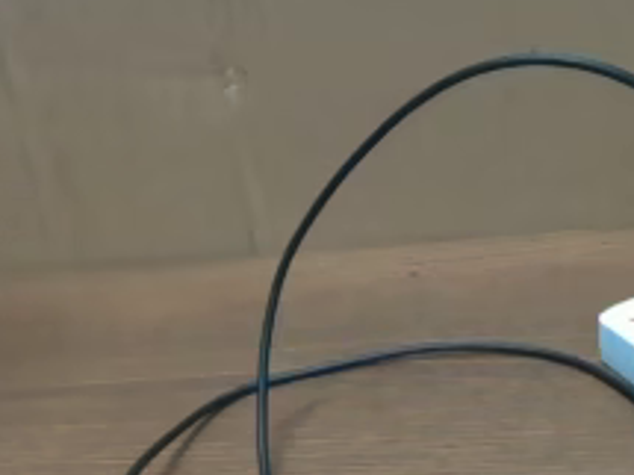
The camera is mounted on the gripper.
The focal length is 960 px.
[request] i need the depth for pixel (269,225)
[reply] 65.1 cm
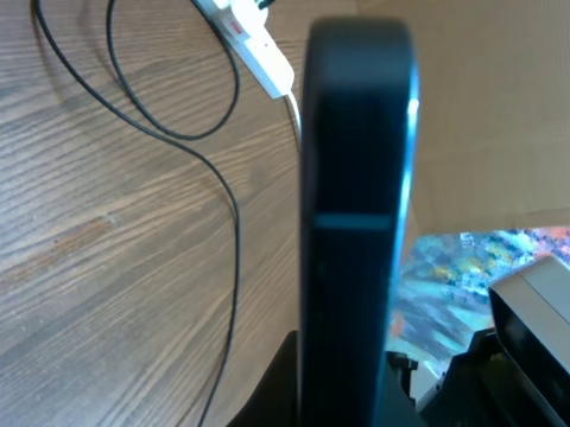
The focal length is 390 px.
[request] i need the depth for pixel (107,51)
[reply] 41.2 cm
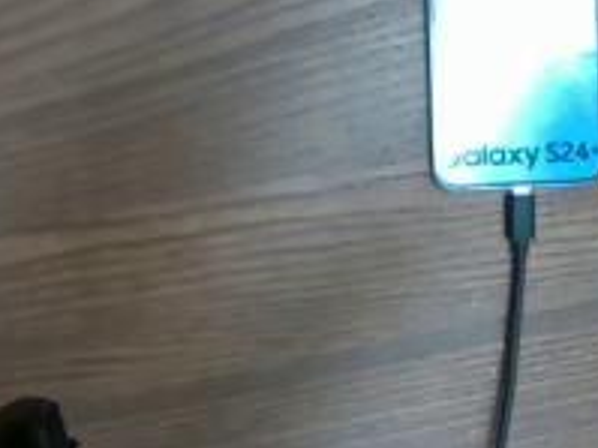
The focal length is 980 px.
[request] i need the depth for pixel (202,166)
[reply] 41.6 cm
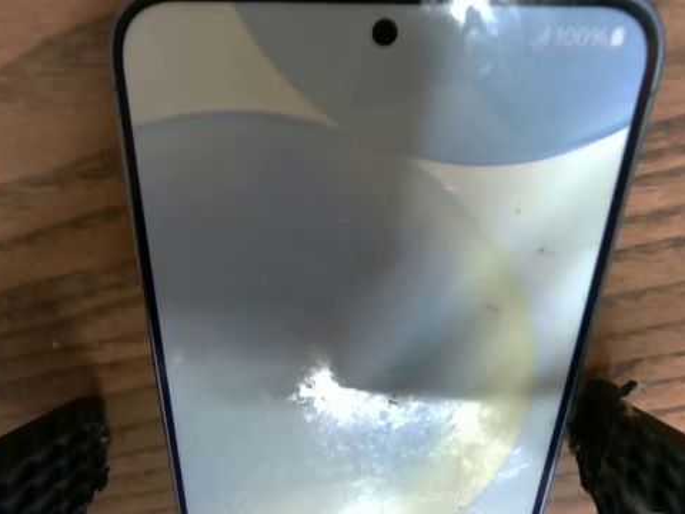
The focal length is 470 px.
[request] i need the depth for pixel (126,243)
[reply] 8.1 cm
